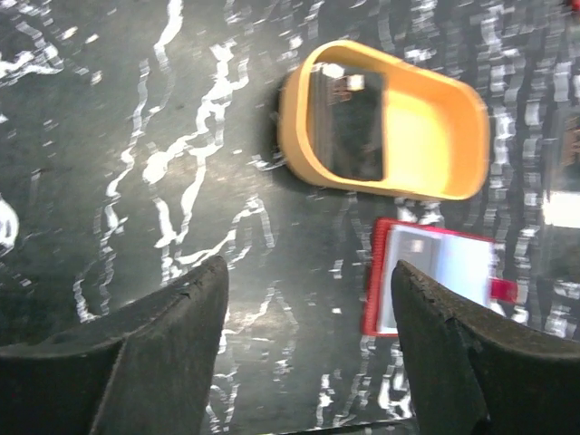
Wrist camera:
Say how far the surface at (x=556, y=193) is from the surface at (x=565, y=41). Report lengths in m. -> approx 0.198 m
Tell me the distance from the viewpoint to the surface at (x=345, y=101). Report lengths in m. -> The camera is 0.292 m from the surface at (x=345, y=101).
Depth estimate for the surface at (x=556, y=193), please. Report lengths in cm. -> Somewhere near 46.6 cm.
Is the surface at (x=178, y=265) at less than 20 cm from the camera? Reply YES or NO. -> NO
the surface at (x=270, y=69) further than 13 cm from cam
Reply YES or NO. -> YES
